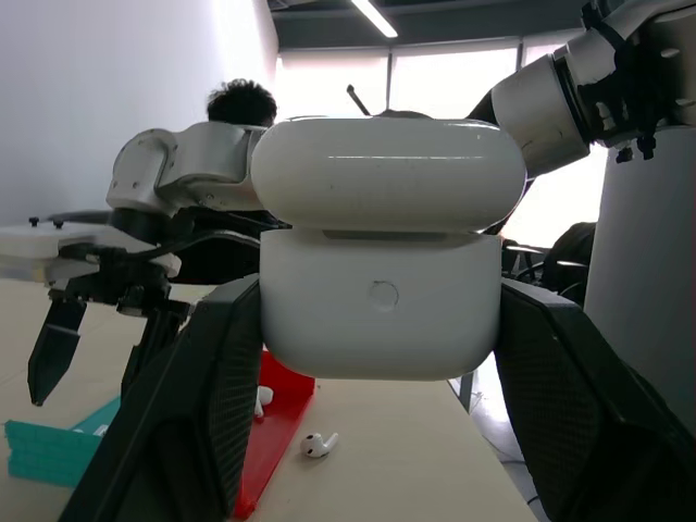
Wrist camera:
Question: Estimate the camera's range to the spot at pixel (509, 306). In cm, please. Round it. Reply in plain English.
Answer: Seen from the camera, the spot at pixel (509, 306) lies at a depth of 9 centimetres.

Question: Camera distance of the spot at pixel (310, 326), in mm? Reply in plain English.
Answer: From the viewpoint of this photo, the spot at pixel (310, 326) is 86 millimetres away.

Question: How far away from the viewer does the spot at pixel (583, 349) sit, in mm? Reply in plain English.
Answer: The spot at pixel (583, 349) sits 65 millimetres from the camera.

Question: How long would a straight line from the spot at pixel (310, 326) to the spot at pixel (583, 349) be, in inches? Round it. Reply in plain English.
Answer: The real-world distance between the spot at pixel (310, 326) and the spot at pixel (583, 349) is approximately 2 inches.

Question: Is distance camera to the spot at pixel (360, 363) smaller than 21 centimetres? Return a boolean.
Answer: true

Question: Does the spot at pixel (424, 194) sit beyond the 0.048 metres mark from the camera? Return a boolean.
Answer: true

